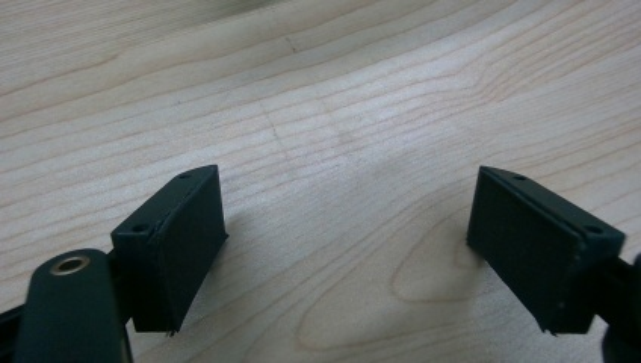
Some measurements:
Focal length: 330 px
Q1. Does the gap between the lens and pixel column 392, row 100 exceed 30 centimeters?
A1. No

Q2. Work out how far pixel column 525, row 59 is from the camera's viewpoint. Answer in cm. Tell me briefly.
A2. Estimated at 13.6 centimeters.

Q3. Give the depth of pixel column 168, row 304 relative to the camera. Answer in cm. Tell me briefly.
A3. Looks like 6.5 centimeters.

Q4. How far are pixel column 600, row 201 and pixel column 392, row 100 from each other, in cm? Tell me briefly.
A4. About 7.7 centimeters, straight-line.

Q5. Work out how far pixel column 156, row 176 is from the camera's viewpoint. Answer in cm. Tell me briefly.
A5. I'd estimate 11.1 centimeters.

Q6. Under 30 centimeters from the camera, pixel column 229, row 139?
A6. Yes

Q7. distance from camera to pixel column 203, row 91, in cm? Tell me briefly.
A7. 12.8 centimeters, roughly.

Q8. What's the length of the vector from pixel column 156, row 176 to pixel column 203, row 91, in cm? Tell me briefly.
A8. Roughly 3.9 centimeters in a straight line.

